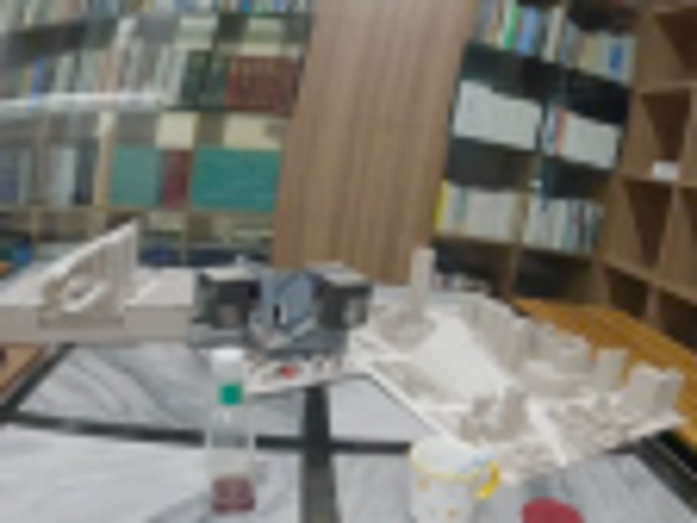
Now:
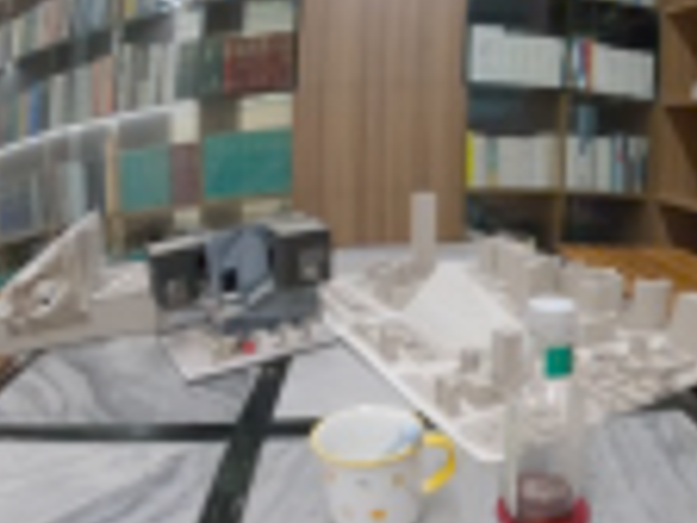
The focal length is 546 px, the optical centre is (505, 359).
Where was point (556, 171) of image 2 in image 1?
[516, 226]
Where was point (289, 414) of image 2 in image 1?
[342, 433]
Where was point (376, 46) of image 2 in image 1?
[373, 88]
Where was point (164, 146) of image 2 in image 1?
[158, 147]
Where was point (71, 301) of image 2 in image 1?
[105, 303]
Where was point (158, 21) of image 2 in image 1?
[171, 23]
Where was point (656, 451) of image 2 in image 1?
[620, 483]
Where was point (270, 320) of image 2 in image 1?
[307, 351]
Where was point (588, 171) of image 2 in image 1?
[544, 229]
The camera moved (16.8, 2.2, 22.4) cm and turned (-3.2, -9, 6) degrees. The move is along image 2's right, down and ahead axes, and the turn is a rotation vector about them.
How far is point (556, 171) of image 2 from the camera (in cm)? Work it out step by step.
Match in image 1: (516, 226)
Lens distortion: too large to triangulate
Estimated depth ≈ 245.8 cm
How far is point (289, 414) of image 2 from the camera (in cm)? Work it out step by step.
Match in image 1: (342, 433)
Lens distortion: too large to triangulate
Estimated depth ≈ 67.3 cm
